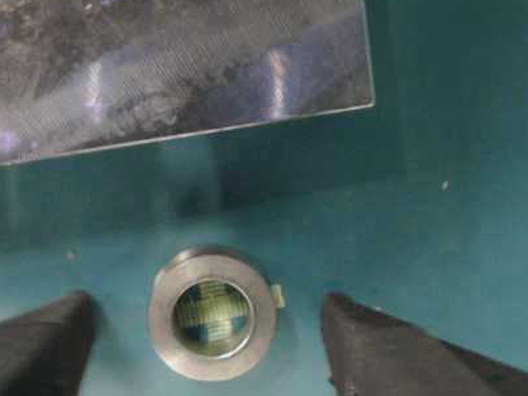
**width of the small metal washer near (197, 265)? Measure in millimetres. No need to be exact.**
25 mm.

**i need the depth for the small metal washer near (197, 265)
Measure in millimetres. No need to be exact.**
163 mm.

